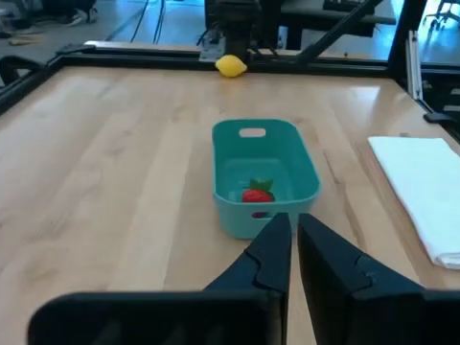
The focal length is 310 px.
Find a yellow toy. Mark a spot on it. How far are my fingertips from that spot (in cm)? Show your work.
Where the fingertips would meet: pixel (296, 229), depth ≈ 11.0 cm
Yellow toy: pixel (230, 65), depth ≈ 61.9 cm
Forward = object depth − fingertip depth = 61.9 − 11.0 = 50.9 cm
Right of the fingertips ≈ -8.5 cm
Down from the fingertips ≈ -23.9 cm
Straight-line distance = √(forward² + right² + down²) = √(50.9² + (-8.5)² + (-23.9)²) = 56.9 cm
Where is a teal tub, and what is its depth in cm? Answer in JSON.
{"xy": [260, 149], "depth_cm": 39.9}
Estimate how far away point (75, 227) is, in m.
0.302
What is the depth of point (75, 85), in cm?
55.7
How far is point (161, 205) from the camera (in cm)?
33.5
